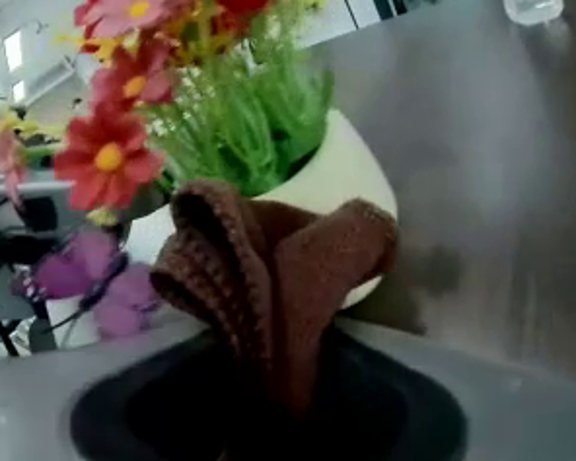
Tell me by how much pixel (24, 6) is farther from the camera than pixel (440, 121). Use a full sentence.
The depth gap between pixel (440, 121) and the farther pixel (24, 6) is 1764 millimeters.
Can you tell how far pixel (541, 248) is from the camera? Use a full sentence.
The distance between the lens and pixel (541, 248) is 123 millimeters.
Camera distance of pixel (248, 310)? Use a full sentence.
The depth of pixel (248, 310) is 85 millimeters.
